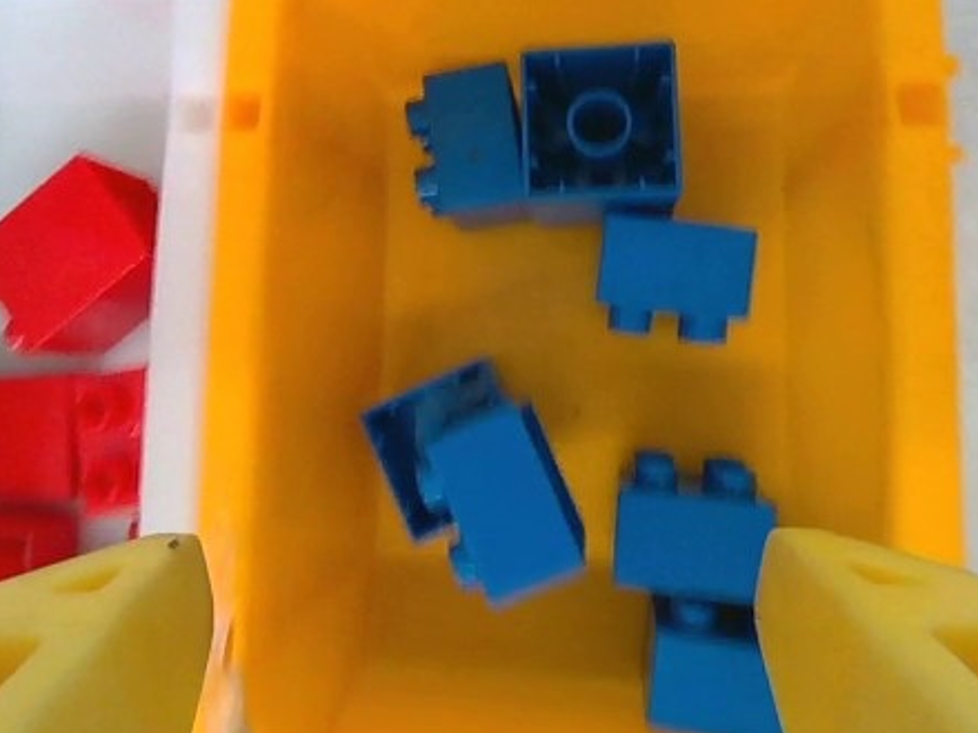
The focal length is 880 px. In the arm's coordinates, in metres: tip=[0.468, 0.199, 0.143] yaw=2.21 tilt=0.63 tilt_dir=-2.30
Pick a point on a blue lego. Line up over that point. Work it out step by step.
Blue lego: at (663, 267)
Where the gripper would land: (533, 499)
Gap right in the picture ≈ 0.026 m
Gap up in the picture ≈ 0.044 m
Picture right, in the arm's axes = (cos(yaw), sin(yaw)) = (cos(2.21), sin(2.21)) = (-0.597, 0.803)
Picture up, in the arm's axes = (-sin(yaw), cos(yaw)) = (-0.803, -0.597)
Move = gap right × picture right + gap up × picture up = 0.026 × (-0.597, 0.803) + 0.044 × (-0.803, -0.597) = (-0.051, -0.005) m
New position = tip + move = (0.468, 0.199) + (-0.051, -0.005) = (0.417, 0.194) m
Distance to move = √((-0.051)² + (-0.005)²) = 0.051 m
Lined up before moving (within 0.02 m)? 0.051 ≥ 0.02, so no
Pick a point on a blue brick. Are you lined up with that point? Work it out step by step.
Blue brick: at (465, 114)
Where the gripper would land: (533, 499)
Gap right in the picture ≈ -0.014 m
Gap up in the picture ≈ 0.079 m
Picture right, in the arm's axes = (cos(yaw), sin(yaw)) = (cos(2.21), sin(2.21)) = (-0.597, 0.803)
Picture up, in the arm's axes = (-sin(yaw), cos(yaw)) = (-0.803, -0.597)
Move = gap right × picture right + gap up × picture up = -0.014 × (-0.597, 0.803) + 0.079 × (-0.803, -0.597) = (-0.055, -0.058) m
New position = tip + move = (0.468, 0.199) + (-0.055, -0.058) = (0.413, 0.141) m
Distance to move = √((-0.055)² + (-0.058)²) = 0.080 m
Lined up (within 0.02 m)? 0.080 ≥ 0.02, so no
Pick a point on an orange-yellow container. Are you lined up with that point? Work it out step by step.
Orange-yellow container: at (376, 669)
Where the gripper would land: (533, 499)
Gap right in the picture ≈ -0.042 m
Gap up in the picture ≈ -0.047 m
Picture right, in the arm's axes = (cos(yaw), sin(yaw)) = (cos(2.21), sin(2.21)) = (-0.597, 0.803)
Picture up, in the arm's axes = (-sin(yaw), cos(yaw)) = (-0.803, -0.597)
Move = gap right × picture right + gap up × picture up = -0.042 × (-0.597, 0.803) + (-0.047) × (-0.803, -0.597) = (0.063, -0.006) m
New position = tip + move = (0.468, 0.199) + (0.063, -0.006) = (0.531, 0.193) m
Distance to move = √(0.063² + (-0.006)²) = 0.063 m
Lined up (within 0.02 m)? 0.063 ≥ 0.02, so no
